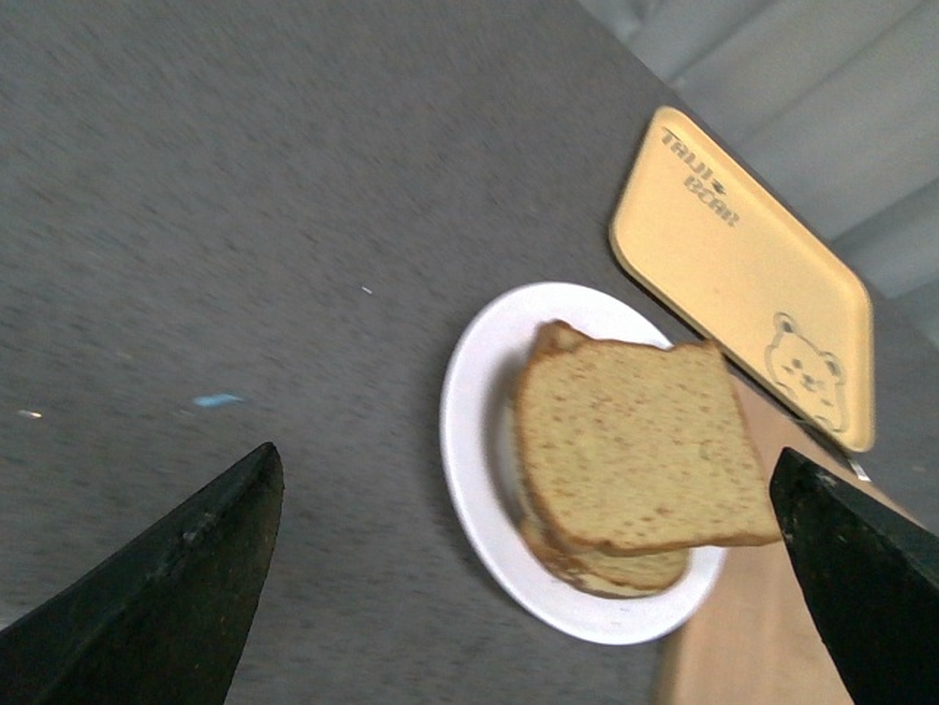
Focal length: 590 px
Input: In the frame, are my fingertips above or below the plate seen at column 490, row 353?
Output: Below.
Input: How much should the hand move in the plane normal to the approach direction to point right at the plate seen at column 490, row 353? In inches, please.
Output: 0.1 inches right; 3.5 inches down.
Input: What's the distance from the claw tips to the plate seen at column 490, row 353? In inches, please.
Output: About 8.6 inches.
